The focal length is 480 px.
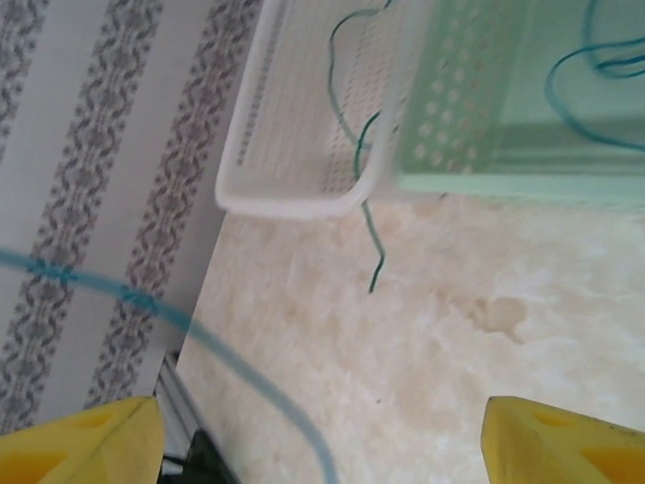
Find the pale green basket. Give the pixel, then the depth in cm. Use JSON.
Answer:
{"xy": [501, 152], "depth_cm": 33.7}

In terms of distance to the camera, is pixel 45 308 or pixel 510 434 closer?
pixel 510 434

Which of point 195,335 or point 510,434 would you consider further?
point 195,335

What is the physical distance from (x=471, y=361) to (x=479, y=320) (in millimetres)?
28

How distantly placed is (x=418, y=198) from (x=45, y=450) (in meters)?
0.36

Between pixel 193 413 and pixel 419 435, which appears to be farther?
pixel 193 413

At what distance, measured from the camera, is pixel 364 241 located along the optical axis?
0.44 m

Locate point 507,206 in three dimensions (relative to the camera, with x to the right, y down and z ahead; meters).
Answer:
(0.127, -0.024, 0.325)

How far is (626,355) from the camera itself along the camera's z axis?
24.4cm

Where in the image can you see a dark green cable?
(356, 158)

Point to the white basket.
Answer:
(296, 194)

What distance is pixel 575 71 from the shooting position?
304mm

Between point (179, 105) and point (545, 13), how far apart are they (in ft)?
1.80

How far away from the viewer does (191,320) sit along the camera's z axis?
0.74 m

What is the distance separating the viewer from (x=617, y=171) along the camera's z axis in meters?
0.27

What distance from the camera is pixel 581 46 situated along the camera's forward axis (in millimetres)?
304

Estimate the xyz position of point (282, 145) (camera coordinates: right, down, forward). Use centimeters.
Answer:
(-4.4, -10.6, 51.8)

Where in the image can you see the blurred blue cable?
[253, 379]

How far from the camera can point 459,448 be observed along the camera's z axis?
12.19 inches

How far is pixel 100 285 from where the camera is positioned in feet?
2.38

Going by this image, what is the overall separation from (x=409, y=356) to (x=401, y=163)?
0.502ft
